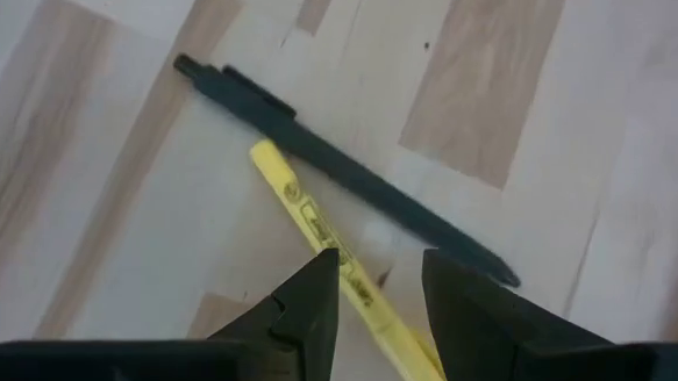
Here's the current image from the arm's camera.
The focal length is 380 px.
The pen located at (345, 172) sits 5 in from the camera.
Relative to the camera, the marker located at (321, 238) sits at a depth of 5 in.
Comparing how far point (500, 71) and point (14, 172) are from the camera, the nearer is point (14, 172).
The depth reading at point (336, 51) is 6 in.
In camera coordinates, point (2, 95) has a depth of 5 in.
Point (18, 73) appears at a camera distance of 5 in.
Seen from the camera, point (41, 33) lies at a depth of 5 in.
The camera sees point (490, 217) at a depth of 6 in.
